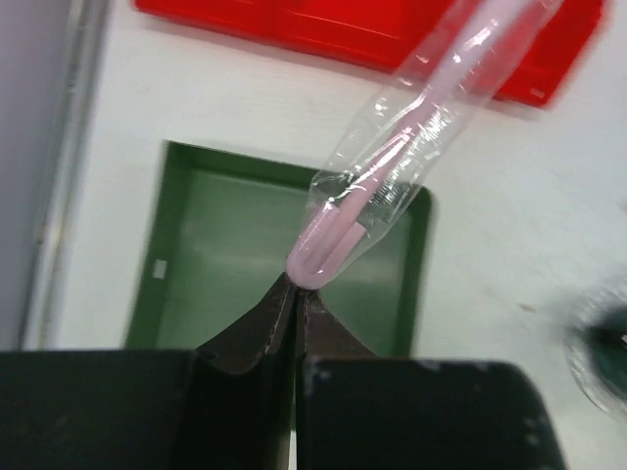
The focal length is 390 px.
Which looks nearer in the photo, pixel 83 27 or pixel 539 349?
pixel 539 349

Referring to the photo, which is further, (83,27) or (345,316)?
(83,27)

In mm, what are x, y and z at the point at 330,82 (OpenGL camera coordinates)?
(17, 141, -346)

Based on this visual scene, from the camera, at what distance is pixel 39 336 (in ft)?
1.060

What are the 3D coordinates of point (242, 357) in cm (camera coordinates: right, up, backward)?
(-1.3, -2.2, -7.1)

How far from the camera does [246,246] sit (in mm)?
326

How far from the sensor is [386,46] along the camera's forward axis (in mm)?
309

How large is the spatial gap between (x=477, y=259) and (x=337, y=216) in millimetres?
244

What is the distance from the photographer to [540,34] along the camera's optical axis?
13.12 inches

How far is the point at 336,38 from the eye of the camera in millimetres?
313

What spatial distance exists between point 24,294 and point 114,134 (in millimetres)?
162

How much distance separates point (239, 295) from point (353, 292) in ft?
0.310

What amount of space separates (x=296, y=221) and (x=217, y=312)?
10.1 cm

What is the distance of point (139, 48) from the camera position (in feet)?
1.142

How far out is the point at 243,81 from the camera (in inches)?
13.60

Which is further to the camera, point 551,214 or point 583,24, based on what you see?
point 551,214

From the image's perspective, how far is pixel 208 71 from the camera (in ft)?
1.136

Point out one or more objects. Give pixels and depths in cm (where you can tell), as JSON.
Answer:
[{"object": "dark green tray", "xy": [207, 255], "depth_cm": 32.5}, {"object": "pink toothbrush", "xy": [392, 166]}, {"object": "red bin", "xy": [323, 29], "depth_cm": 31.0}]
